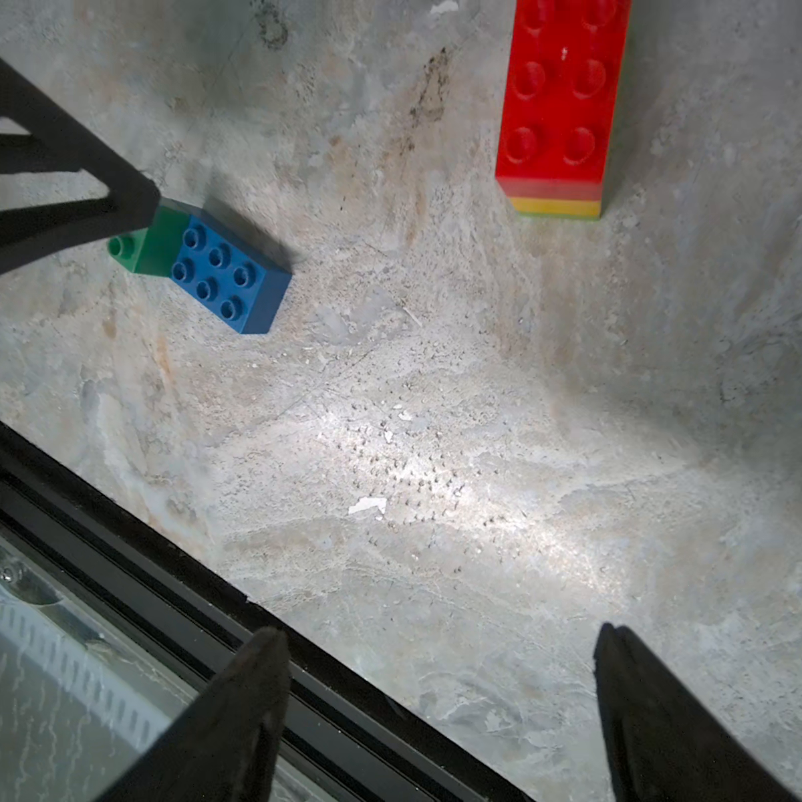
To be centred horizontally in the shot, must the blue brick at pixel (x=222, y=271) move to the right or to the left?
Right.
Which way must the lime green brick at pixel (x=146, y=252) move, left or right in the image, to line up with the gripper?
Right.
which way vertically in the image should the gripper go to move toward the blue brick at pixel (x=222, y=271), down or up?
Up.
If the goal is to widen the gap to the lime green brick at pixel (x=146, y=252), should the gripper travel up or down in the image?
Down.
